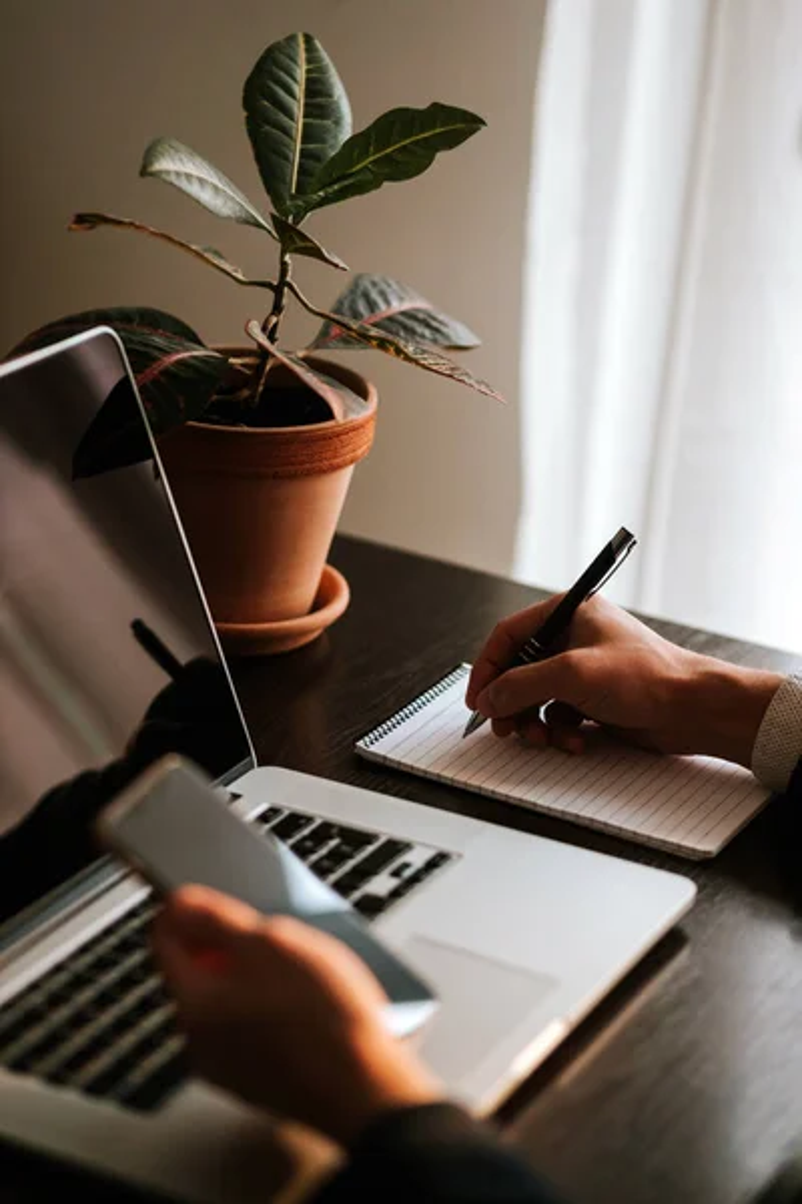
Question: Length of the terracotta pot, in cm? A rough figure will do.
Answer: 14 centimeters

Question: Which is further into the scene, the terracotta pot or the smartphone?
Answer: The terracotta pot

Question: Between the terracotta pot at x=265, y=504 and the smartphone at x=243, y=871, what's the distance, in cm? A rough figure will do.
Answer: 35 centimeters

